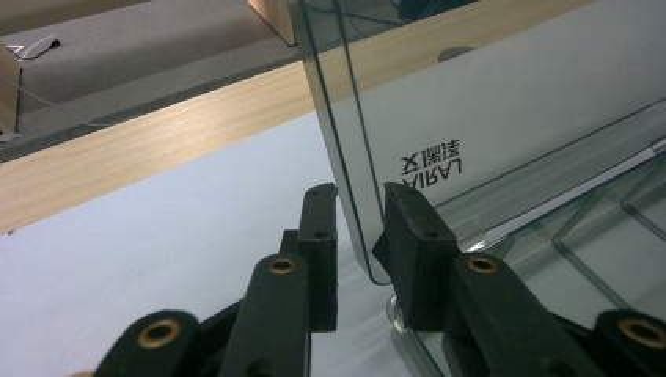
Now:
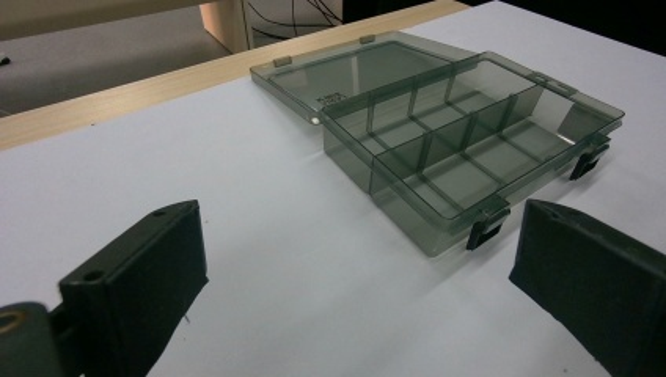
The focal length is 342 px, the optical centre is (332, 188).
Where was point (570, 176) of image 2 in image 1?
out of view
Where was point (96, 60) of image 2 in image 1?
[139, 40]
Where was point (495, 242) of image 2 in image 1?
out of view
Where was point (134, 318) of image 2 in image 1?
on the gripper
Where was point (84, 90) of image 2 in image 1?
[125, 74]
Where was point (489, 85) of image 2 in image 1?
out of view
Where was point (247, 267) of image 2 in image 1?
out of view
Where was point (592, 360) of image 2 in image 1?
out of view
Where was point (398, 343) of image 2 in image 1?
out of view
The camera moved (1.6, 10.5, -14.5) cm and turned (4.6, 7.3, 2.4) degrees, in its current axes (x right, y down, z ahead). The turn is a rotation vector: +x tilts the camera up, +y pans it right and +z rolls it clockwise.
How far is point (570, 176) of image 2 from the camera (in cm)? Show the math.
In image 1: out of view, so can't triangulate
Estimated depth ≈ 26.1 cm
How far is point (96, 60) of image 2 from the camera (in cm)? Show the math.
In image 1: (139, 40)
Lens distortion: small
Without the rotation = (139, 40) rotated by (-4.6, -7.3, -2.4) degrees = (78, 70)
Shift in x = 78 - 96 = -18 px
Pixels from centre = 78 - 332 = -254 px
Depth = (focal length · move right - pixels from centre · move ahead) / shift = (342 · 1.6 - (-254) · (-14.5)) / (-18) = (547.2 - 3683) / (-18) = -3135.8 / (-18) = 174.2 cm
